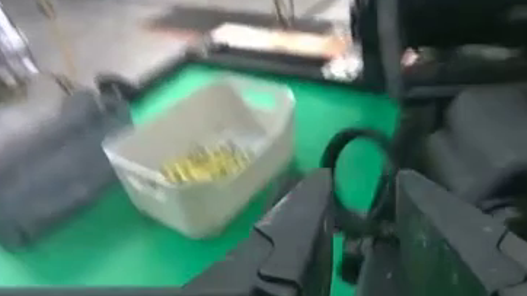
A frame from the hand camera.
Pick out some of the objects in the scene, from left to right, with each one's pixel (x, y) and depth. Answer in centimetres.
yellow object: [224, 159]; 59.7 cm
white plastic basket: [259, 113]; 61.8 cm

